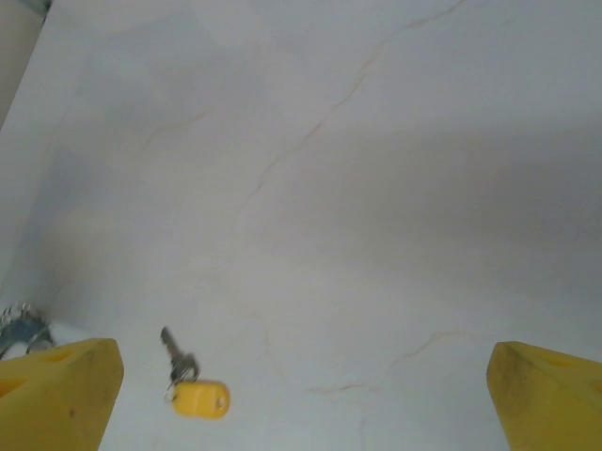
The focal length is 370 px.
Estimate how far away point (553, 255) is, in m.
0.180
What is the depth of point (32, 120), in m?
0.541
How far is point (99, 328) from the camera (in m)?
0.331
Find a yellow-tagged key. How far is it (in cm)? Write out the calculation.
Location: (199, 398)
Edge pixels: (200, 381), (200, 416)
Size in pixels = 416 - 381 = 35 px
True size ~ 2.3 cm
Depth = focal length * true size / size in pixels = 370 * 2.3 / 35 = 24.3 cm
